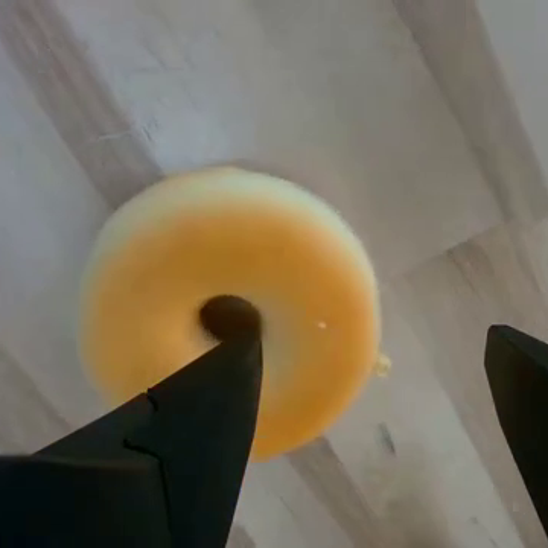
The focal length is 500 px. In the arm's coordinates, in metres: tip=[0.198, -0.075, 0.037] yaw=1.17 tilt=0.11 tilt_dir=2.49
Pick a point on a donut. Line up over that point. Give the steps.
Donut: at (223, 235)
Going straight down, the gripper lands at: (373, 301)
Offset right in the picture ≈ -0.040 m
Offset up in the picture ≈ 0.021 m
Picture right, in the arm's axes = (cos(yaw), sin(yaw)) = (cos(1.17), sin(1.17)) = (0.390, 0.921)
Picture up, in the arm's axes = (-sin(yaw), cos(yaw)) = (-0.921, 0.390)
Move = offset right · picture right + offset up · picture up = -0.040 · (0.390, 0.921) + 0.021 · (-0.921, 0.390) = (-0.035, -0.029) m
Goal = tip + move = (0.198, -0.075) + (-0.035, -0.029) = (0.163, -0.104) m
Distance to move = √((-0.035)² + (-0.029)²) = 0.045 m
Lined up before moving (within 0.02 m)? 0.045 ≥ 0.02, so no
